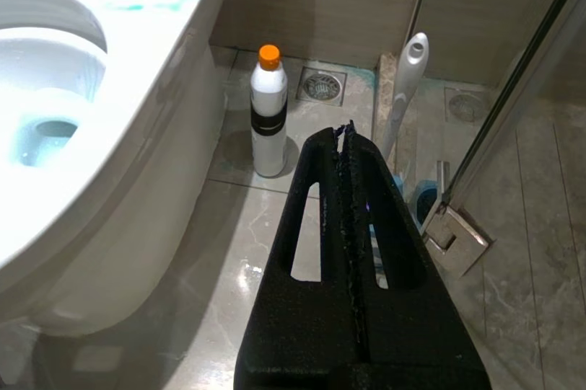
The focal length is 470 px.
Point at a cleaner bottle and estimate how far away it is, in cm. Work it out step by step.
Position in the image: (268, 112)
Edges: (250, 111), (287, 111)
Apparent size = 287 - 250 = 37 px
Real size: about 5.8 cm
Depth = focal length * real size / apparent size = 470 * 5.8 / 37 = 73.7 cm
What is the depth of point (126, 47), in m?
0.501
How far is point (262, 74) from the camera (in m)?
0.711
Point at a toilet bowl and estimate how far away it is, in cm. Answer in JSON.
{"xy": [10, 253], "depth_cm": 36.4}
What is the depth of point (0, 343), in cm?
70.2
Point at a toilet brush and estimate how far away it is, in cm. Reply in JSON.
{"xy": [406, 88], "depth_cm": 49.3}
